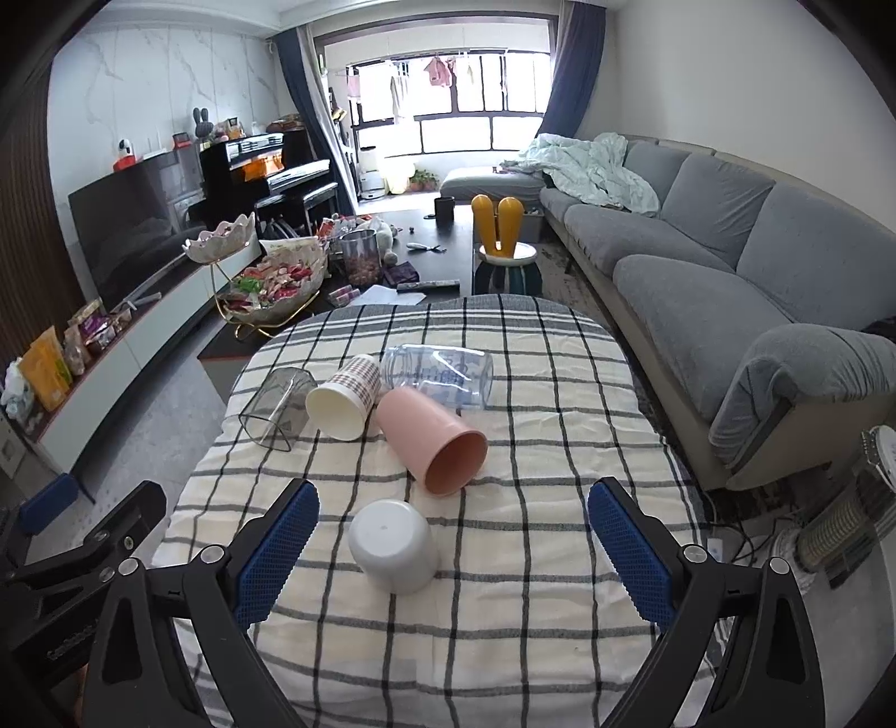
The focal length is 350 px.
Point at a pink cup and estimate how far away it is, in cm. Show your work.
Pixel: (449, 461)
Endpoints: (377, 409), (474, 475)
Apparent size = sqrt((474 - 377)^2 + (475 - 409)^2) = 117 px
True size: about 11.6 cm
Distance from the camera = focal length * true size / apparent size = 350 * 11.6 / 117 = 34.7 cm
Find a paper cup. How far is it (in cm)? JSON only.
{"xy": [340, 405], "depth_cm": 34.9}
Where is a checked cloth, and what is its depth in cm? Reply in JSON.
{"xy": [527, 630], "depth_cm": 21.6}
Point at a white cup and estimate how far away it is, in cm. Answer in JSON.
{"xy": [390, 539], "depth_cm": 22.3}
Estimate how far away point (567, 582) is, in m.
0.24
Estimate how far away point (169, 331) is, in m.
1.29
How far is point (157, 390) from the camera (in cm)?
126.8
